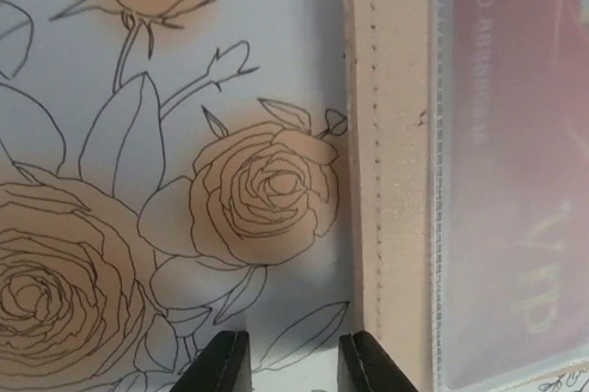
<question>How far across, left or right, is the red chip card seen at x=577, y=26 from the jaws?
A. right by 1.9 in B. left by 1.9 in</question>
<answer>A</answer>
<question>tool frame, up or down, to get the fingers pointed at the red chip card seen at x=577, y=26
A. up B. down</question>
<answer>A</answer>
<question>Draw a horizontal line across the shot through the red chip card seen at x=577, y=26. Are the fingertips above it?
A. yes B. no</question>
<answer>B</answer>
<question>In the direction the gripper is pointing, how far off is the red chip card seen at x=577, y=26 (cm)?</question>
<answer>1.8 cm.</answer>
